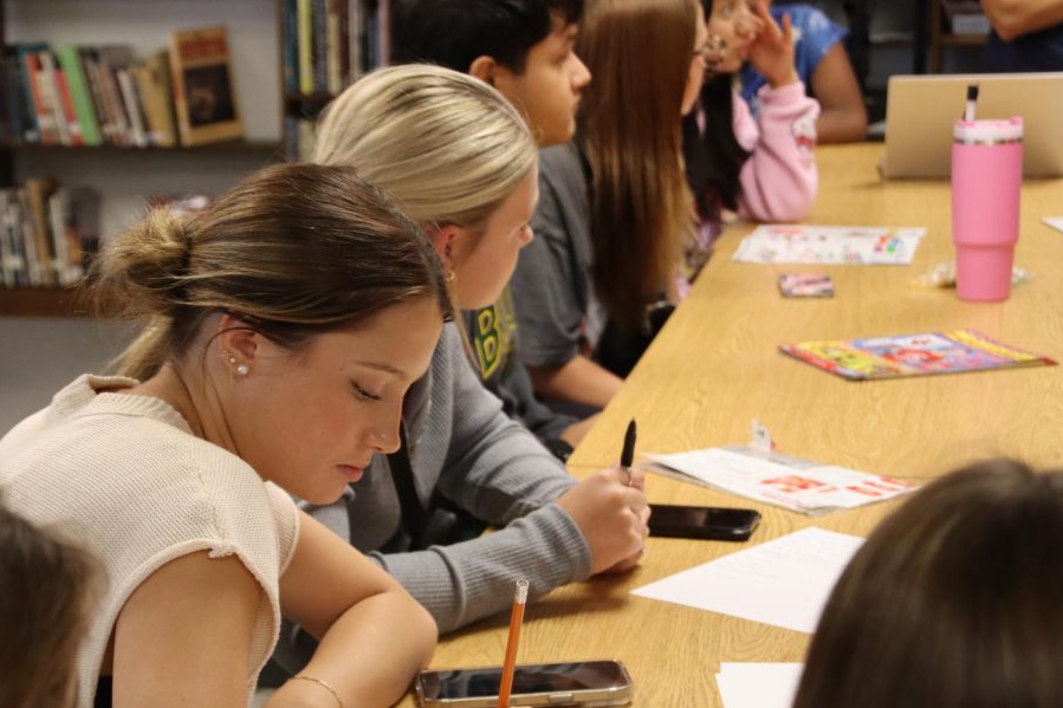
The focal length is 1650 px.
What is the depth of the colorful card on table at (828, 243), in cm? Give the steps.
Edge pixels: (740, 243), (918, 247)
Real size ≈ 32.3 cm
Apparent size = sqrt((918 - 740)^2 + (247 - 243)^2) = 178 px
Depth = focal length * real size / apparent size = 1650 * 32.3 / 178 = 299.4 cm
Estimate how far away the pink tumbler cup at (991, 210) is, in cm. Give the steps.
Edge pixels: (986, 119), (986, 302)
Real size ≈ 27.1 cm
Apparent size = 302 - 119 = 183 px
Depth = focal length * real size / apparent size = 1650 * 27.1 / 183 = 244.3 cm
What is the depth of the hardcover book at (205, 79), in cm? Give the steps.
Edge pixels: (197, 27), (213, 143)
Real size ≈ 38.2 cm
Apparent size = sqrt((213 - 197)^2 + (143 - 27)^2) = 117 px
Depth = focal length * real size / apparent size = 1650 * 38.2 / 117 = 538.7 cm
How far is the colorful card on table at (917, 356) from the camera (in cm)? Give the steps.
Edge pixels: (781, 348), (1055, 365)
Real size ≈ 36.6 cm
Apparent size = sqrt((1055 - 781)^2 + (365 - 348)^2) = 275 px
Depth = focal length * real size / apparent size = 1650 * 36.6 / 275 = 219.6 cm
